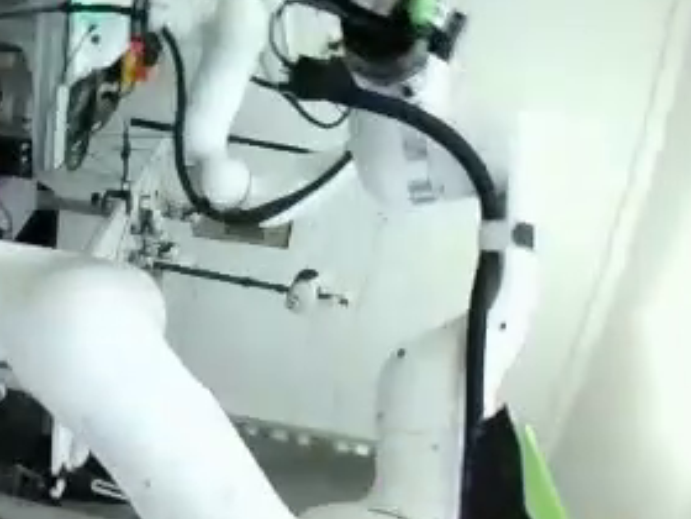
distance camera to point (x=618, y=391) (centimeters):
374.6
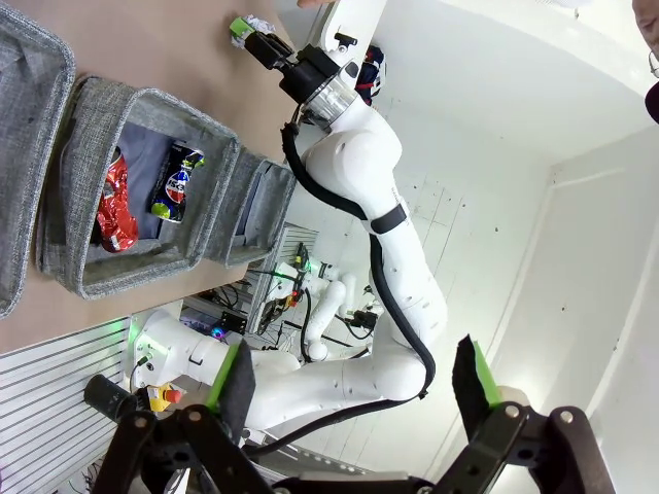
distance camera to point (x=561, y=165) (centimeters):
315.8
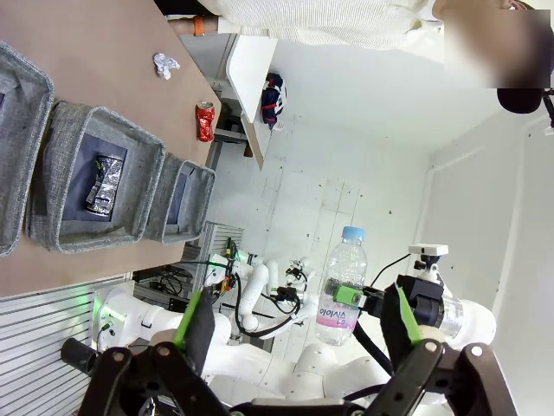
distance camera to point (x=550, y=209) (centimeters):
140.2
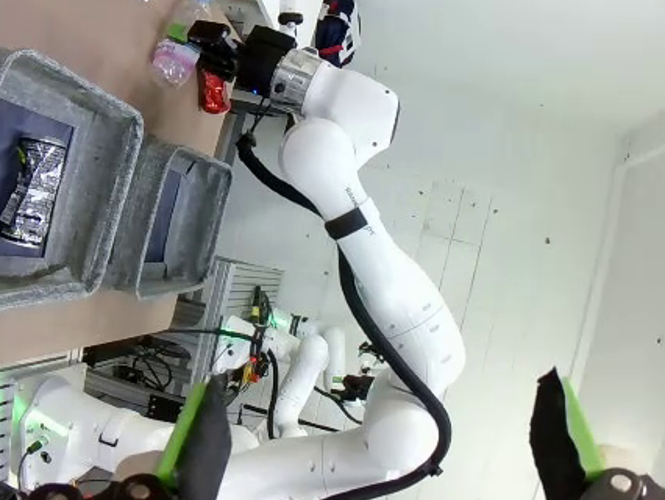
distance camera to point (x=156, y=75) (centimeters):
79.4
